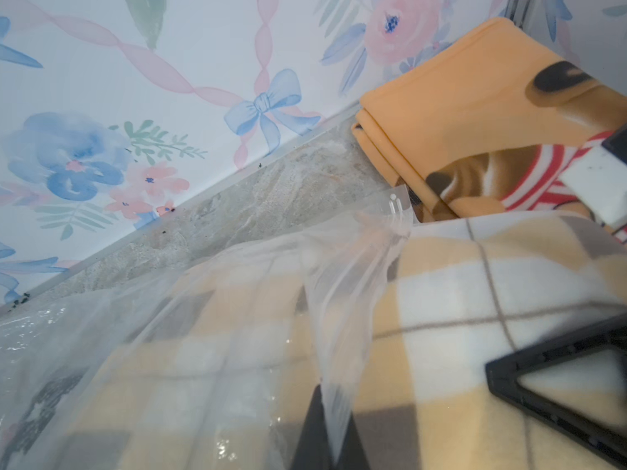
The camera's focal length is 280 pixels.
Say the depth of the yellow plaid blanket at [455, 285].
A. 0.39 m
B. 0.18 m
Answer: B
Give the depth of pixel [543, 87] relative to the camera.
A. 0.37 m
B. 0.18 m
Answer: A
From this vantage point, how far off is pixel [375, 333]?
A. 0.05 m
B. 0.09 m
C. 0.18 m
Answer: C
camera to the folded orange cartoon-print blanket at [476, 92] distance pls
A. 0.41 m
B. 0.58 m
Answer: A
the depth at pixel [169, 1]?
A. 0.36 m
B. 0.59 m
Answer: A
